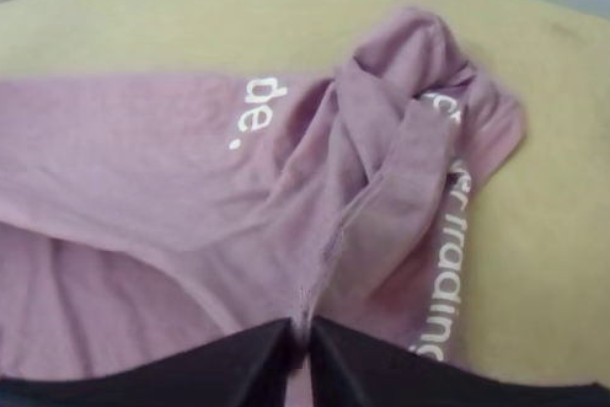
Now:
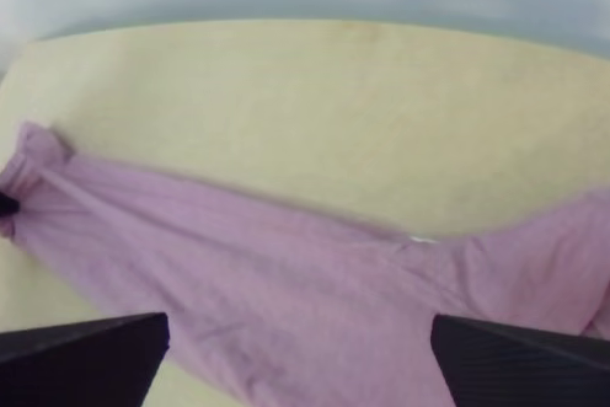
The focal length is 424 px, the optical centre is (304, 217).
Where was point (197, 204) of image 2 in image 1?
[82, 93]
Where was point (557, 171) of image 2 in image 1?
hidden
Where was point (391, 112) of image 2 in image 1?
[246, 16]
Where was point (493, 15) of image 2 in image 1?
out of view
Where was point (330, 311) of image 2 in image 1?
[186, 143]
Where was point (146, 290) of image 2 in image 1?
[28, 164]
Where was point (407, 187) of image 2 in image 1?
[255, 56]
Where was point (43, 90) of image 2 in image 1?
out of view
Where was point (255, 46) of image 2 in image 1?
out of view
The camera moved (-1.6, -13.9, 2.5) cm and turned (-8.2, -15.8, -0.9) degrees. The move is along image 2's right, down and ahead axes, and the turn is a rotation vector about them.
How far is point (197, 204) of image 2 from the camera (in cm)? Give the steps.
Match in image 1: (82, 93)
Lens distortion: too large to triangulate
Estimated depth ~ 29.5 cm
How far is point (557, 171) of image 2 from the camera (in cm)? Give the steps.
Match in image 1: hidden, so can't triangulate
Estimated depth ~ 21.2 cm
